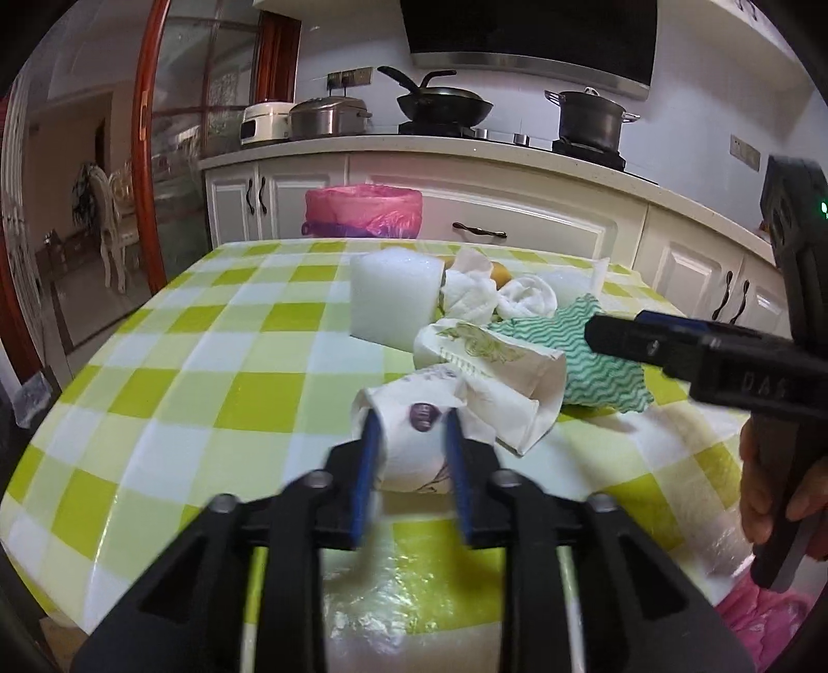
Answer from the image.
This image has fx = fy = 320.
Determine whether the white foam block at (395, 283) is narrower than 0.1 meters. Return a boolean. true
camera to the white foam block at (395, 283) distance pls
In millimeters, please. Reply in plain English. The white foam block at (395, 283) appears at a camera distance of 230 millimeters.
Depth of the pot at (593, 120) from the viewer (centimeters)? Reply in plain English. Seen from the camera, the pot at (593, 120) lies at a depth of 60 centimeters.
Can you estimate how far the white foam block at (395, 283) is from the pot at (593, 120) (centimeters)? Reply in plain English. Going straight from the pot at (593, 120) to the white foam block at (395, 283) covers 82 centimeters.
